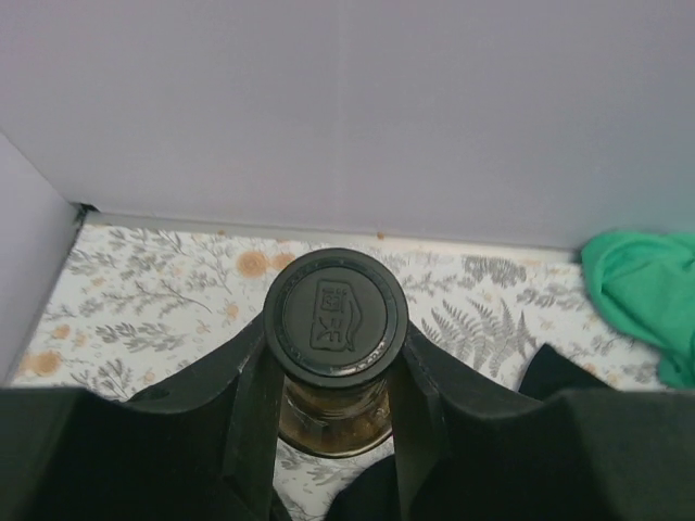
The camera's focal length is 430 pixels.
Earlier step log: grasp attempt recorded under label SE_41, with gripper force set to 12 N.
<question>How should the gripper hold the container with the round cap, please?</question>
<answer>Firmly by its sides, keeping it upright.</answer>
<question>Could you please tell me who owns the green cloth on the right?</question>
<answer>I'm sorry, but the photo can't show who owns it.</answer>
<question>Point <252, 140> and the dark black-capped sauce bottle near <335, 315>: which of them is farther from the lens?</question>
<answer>Point <252, 140></answer>
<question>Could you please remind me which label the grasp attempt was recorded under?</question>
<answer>The grasp attempt was recorded under label SE_41.</answer>
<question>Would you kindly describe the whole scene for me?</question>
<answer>A dark gripper is holding a round-capped container, seen from above, over a surface with a pattern of leaves and flowers. A green cloth lies at the right, and plain pale walls stand behind and to the left.</answer>
